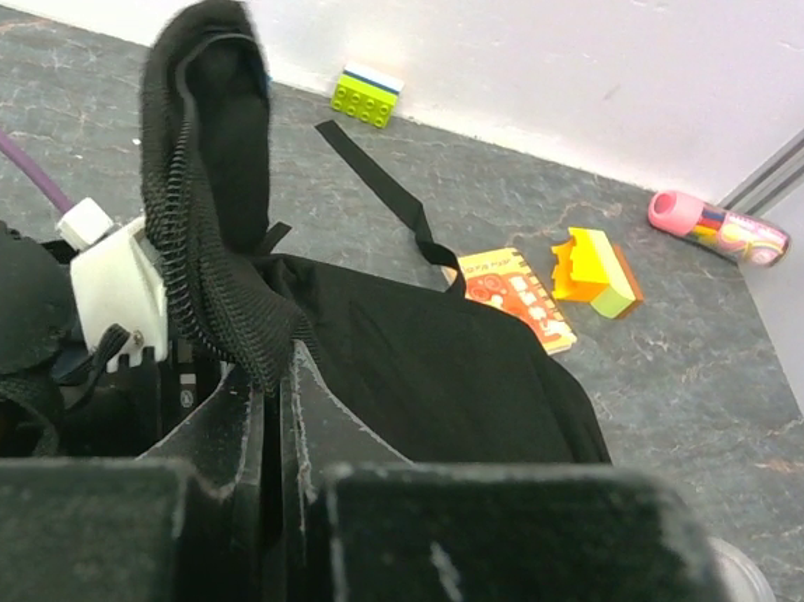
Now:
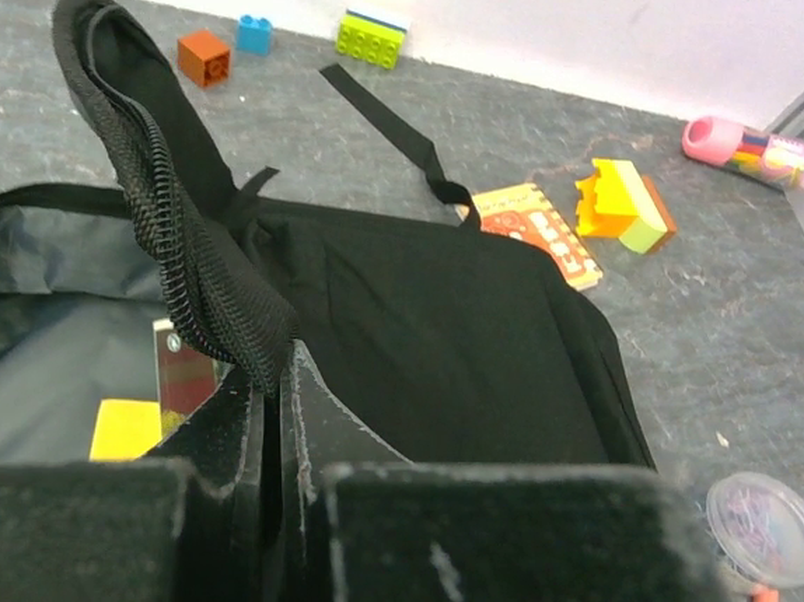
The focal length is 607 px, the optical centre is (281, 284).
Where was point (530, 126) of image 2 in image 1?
[510, 190]
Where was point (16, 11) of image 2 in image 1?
[22, 51]
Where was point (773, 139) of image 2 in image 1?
[729, 215]
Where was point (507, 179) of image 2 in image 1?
[489, 242]
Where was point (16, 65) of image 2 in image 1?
[21, 106]
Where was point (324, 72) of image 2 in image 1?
[319, 127]
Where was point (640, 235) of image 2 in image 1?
[610, 302]
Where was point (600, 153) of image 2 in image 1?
[574, 220]
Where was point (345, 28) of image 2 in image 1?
[341, 88]
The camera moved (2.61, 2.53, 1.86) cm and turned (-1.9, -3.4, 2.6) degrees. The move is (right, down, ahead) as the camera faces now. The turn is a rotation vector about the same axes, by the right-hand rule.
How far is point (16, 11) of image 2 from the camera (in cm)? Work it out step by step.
Same point in image 1: (22, 51)
Lens distortion: small
Corrected for the turn = (22, 51) rotated by (1.9, 3.4, -2.6) degrees = (50, 45)
Shift in x = 50 - 16 = 34 px
Pixels from centre = 50 - 281 = -231 px
Depth = (focal length * move right - pixels from centre * move ahead) / shift = (607 * 2.61 - (-231) * 1.86) / 34 = (1584.27 - (-429.66)) / 34 = 2013.93 / 34 = 59.2 cm
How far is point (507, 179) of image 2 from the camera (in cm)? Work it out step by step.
Same point in image 1: (489, 242)
Lens distortion: small
Corrected for the turn = (489, 242) rotated by (1.9, 3.4, -2.6) degrees = (528, 210)
Shift in y = 210 - 179 = 31 px
Pixels from centre = 210 - 284 = -74 px
Depth = (focal length * move down - pixels from centre * move ahead) / shift = (607 * 2.53 - (-74) * 1.86) / 31 = (1535.71 - (-137.64)) / 31 = 1673.35 / 31 = 54.0 cm
